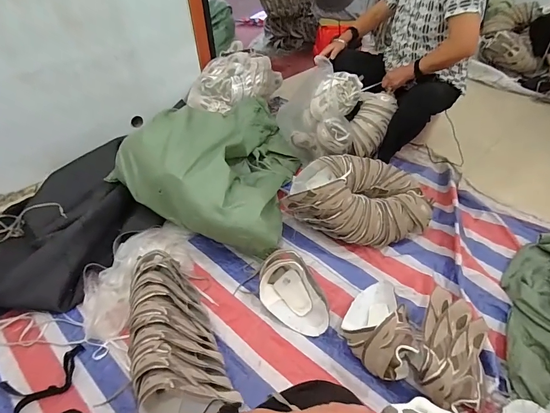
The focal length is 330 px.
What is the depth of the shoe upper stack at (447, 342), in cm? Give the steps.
Opposite edges: (462, 298), (446, 409)
Physical size: about 28.1 cm
Apparent size = sqrt((462 - 446)^2 + (409 - 298)^2) = 112 px
Depth = focal length * physical size / apparent size = 330 * 28.1 / 112 = 82.8 cm
